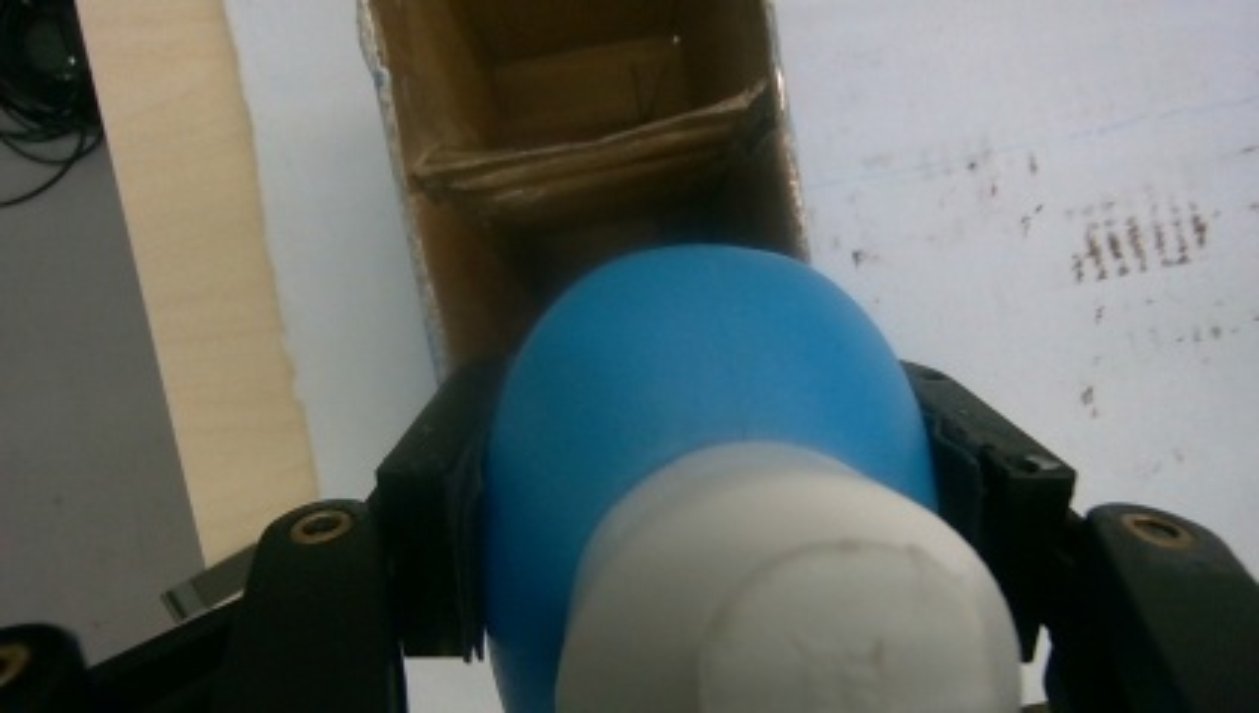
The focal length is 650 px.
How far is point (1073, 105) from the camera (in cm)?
33.3
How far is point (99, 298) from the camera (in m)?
1.04
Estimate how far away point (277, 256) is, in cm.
34.6
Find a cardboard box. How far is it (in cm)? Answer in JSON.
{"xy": [583, 111], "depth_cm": 33.2}
